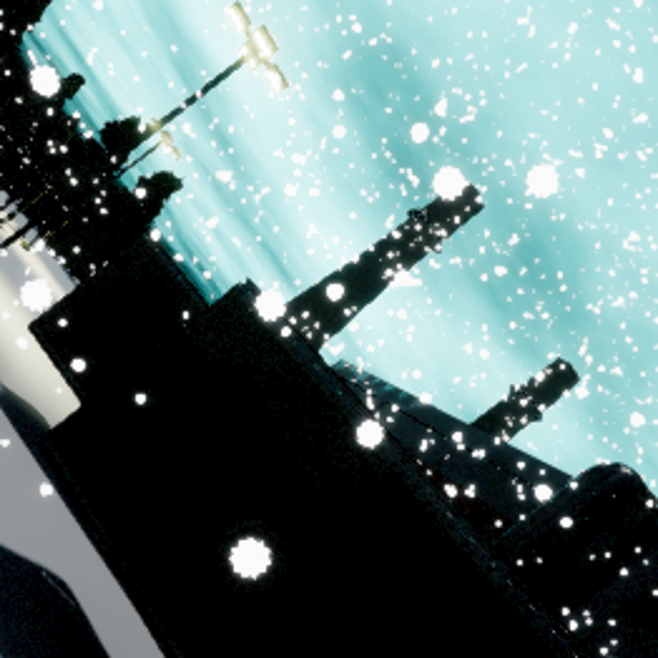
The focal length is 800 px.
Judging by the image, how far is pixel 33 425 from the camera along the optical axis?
15.6 metres

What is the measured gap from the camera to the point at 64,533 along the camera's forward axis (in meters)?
11.9

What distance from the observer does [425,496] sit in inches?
274

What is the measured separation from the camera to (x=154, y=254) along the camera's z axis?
49.7 feet

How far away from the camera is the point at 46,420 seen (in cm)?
1705

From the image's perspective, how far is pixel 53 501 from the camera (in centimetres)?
1278

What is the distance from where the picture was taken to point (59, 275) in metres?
58.7

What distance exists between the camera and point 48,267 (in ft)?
177
